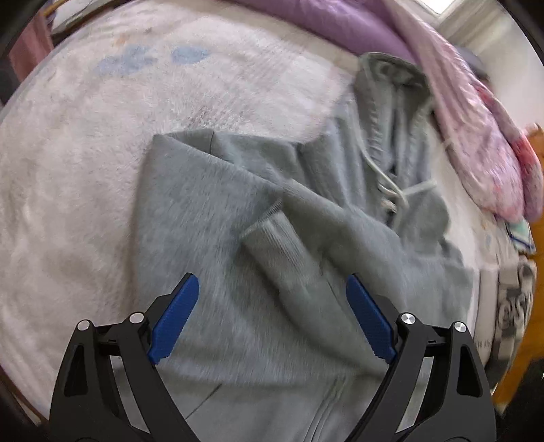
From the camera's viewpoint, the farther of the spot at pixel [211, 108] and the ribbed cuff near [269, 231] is the spot at pixel [211, 108].
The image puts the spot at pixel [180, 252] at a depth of 15.0 cm.
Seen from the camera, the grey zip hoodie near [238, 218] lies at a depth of 17.0 cm.
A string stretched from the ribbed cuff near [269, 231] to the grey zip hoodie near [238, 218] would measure 3.3 cm.
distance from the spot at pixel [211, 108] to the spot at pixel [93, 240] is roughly 18.1 cm
